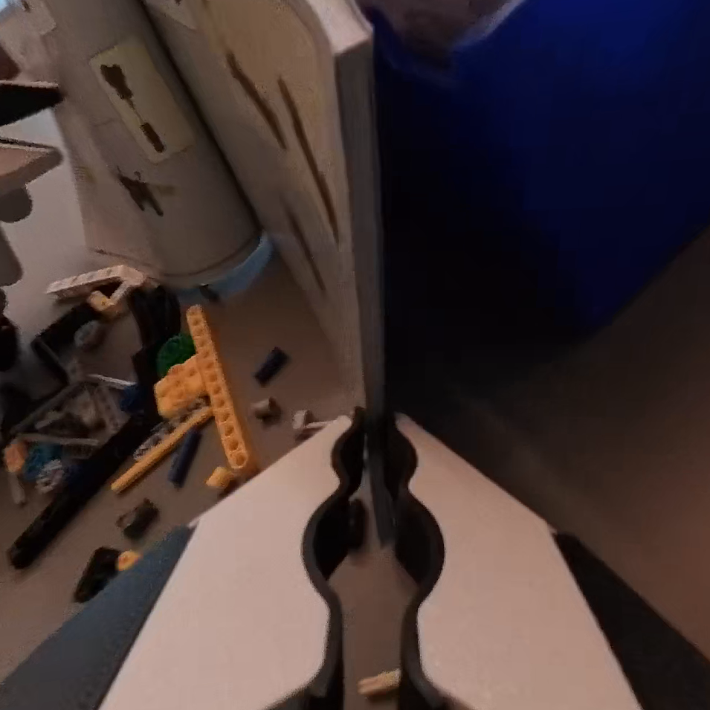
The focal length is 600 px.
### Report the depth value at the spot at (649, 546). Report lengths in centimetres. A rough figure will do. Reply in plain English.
Measured from the camera, the spot at (649, 546) is 14 cm away.

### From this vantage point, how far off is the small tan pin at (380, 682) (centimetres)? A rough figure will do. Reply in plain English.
The small tan pin at (380, 682) has a depth from the camera of 15 cm.

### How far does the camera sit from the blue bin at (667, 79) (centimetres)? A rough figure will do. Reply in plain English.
The picture puts the blue bin at (667, 79) at a depth of 14 cm.

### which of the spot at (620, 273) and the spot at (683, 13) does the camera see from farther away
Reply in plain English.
Comparing how far the spot at (620, 273) and the spot at (683, 13) are from the camera, the farther is the spot at (620, 273).

